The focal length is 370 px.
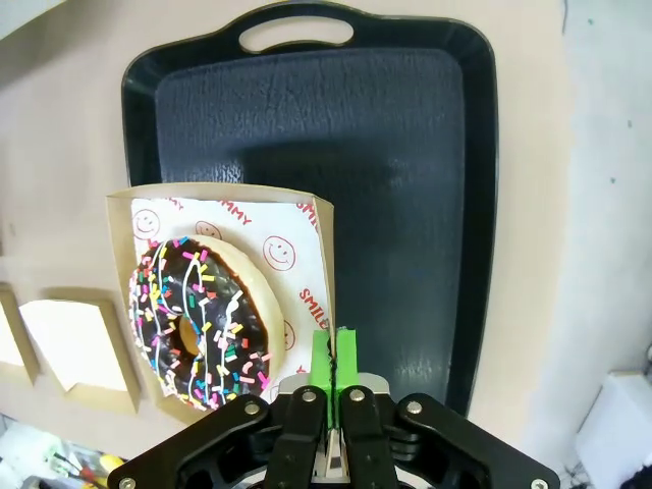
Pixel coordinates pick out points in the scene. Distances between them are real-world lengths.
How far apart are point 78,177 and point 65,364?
0.784ft

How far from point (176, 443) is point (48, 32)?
417 millimetres

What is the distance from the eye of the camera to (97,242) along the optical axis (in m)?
0.323

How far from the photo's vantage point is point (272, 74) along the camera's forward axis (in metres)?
0.259

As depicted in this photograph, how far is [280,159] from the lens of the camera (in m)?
0.280

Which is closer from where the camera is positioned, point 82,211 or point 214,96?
point 214,96

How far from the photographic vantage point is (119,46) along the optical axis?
0.261 meters

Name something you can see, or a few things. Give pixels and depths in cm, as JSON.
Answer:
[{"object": "paper-lined box", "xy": [290, 251], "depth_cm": 15.8}, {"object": "chocolate sprinkled donut", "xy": [199, 321], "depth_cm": 15.8}]

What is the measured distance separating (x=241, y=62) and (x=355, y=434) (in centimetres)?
27.0

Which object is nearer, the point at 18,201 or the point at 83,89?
the point at 83,89

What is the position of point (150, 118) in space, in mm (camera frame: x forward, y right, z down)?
(272, -148, -112)

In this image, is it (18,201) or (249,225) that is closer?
(249,225)

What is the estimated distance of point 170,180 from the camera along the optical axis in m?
0.292

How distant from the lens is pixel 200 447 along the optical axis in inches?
3.12

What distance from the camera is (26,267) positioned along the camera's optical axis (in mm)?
344

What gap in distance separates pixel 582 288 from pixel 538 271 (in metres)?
1.059

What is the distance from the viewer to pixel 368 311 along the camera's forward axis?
12.36 inches

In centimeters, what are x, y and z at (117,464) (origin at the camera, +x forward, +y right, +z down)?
(62.4, -45.9, 46.5)
